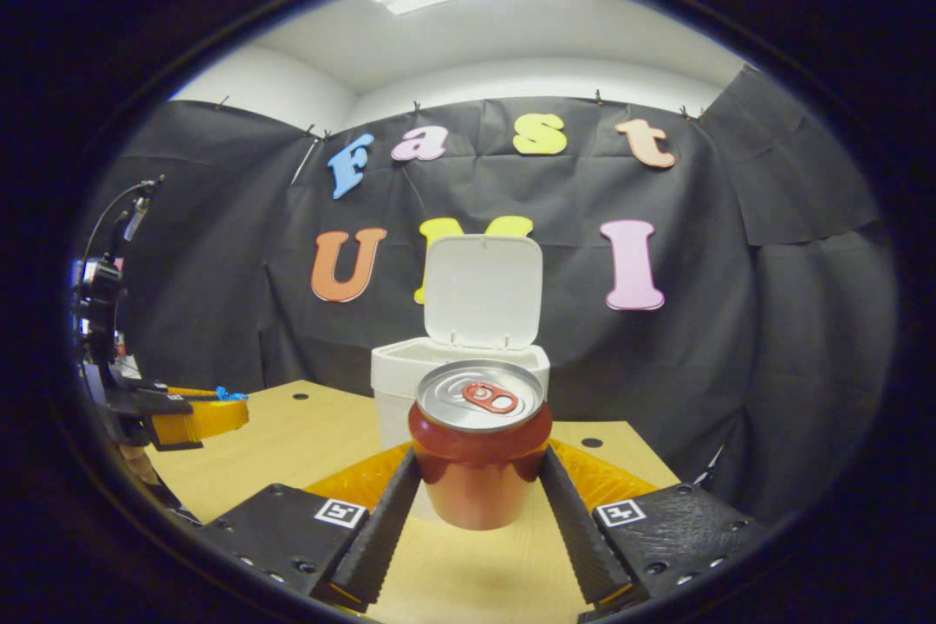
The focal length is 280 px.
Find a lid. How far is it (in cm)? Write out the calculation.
Location: (481, 267)
Edges: (424, 289), (540, 293)
Size in the image = √((540 − 424)² + (293 − 289)²) = 116 px
Real size ≈ 19.1 cm
Depth = focal length × real size / size in the image = 280 × 19.1 / 116 = 46.1 cm
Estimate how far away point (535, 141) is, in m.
0.758
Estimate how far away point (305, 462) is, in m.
0.395
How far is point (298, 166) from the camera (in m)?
0.896
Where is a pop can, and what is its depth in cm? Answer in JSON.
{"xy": [481, 417], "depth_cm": 9.8}
